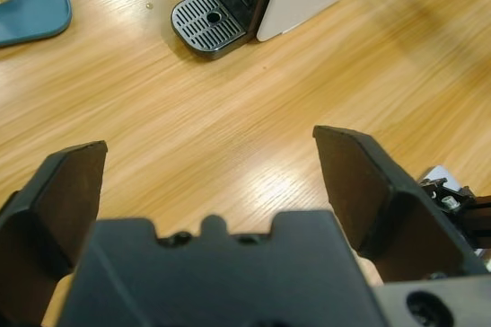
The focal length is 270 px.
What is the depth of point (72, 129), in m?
0.31
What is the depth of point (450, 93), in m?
0.39
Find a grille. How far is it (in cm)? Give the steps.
Position in the image: (202, 22)
Edges: (184, 0), (223, 46)
Size in pixels = sqrt((223 - 184)**2 + (46 - 0)**2) = 60 px
Real size ~ 8.2 cm
Depth = focal length * real size / size in pixels = 270 * 8.2 / 60 = 36.9 cm
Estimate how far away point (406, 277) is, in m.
0.07
